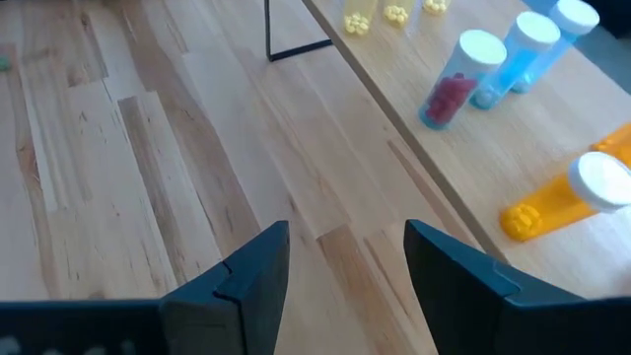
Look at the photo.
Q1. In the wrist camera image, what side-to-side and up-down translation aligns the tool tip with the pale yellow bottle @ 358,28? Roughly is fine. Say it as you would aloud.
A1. Right by two centimetres, then up by eight centimetres.

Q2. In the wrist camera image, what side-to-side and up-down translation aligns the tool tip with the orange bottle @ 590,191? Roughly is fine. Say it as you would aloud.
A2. Right by ten centimetres, then up by zero centimetres.

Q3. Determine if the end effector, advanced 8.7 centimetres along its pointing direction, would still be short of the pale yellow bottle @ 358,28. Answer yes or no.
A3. Yes.

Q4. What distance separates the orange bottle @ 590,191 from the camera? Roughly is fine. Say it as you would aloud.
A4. Thirteen centimetres.

